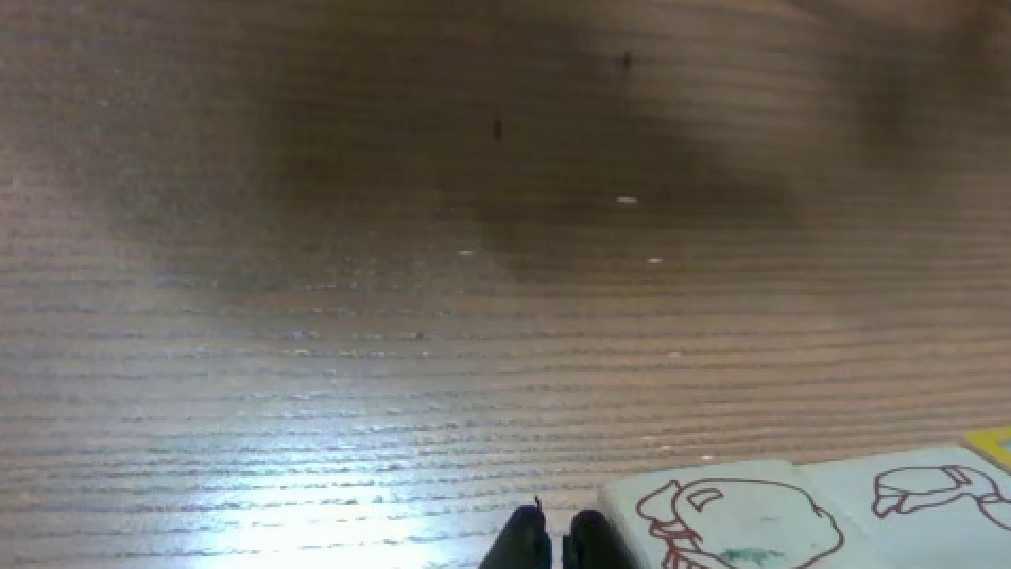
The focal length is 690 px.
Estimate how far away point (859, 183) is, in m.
0.20
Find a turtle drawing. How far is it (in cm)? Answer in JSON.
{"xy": [742, 529], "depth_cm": 8.7}
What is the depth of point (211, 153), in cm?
15.0
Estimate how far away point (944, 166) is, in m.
0.21
